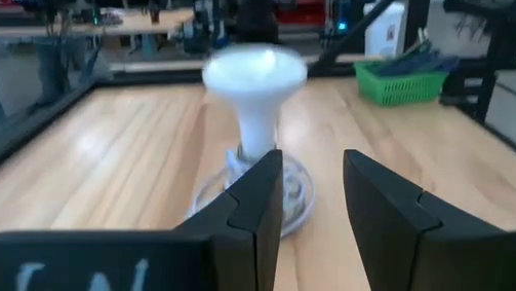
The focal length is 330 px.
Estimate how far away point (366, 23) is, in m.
0.761
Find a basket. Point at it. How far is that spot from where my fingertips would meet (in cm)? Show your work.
Where the fingertips would meet: at (315, 167), depth ≈ 11.0 cm
Basket: at (395, 91), depth ≈ 62.9 cm
Ahead = object depth − fingertip depth = 62.9 − 11.0 = 51.9 cm
Right of the fingertips ≈ 19.9 cm
Down from the fingertips ≈ -5.4 cm
Straight-line distance = √(ahead² + right² + down²) = √(51.9² + 19.9² + (-5.4)²) = 55.8 cm
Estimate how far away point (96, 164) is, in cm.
47.0
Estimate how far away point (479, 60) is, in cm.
82.9
